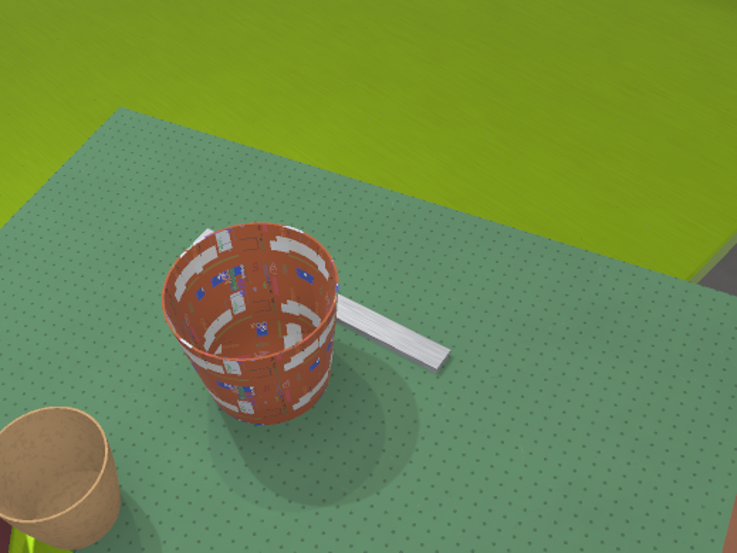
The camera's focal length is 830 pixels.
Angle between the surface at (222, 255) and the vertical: 6 degrees
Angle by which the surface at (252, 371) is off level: 84 degrees
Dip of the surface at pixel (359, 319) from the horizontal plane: 1 degree
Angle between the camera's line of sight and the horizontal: 50 degrees
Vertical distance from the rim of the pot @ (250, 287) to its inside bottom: 90 millimetres
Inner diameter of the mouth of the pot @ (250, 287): 106 millimetres
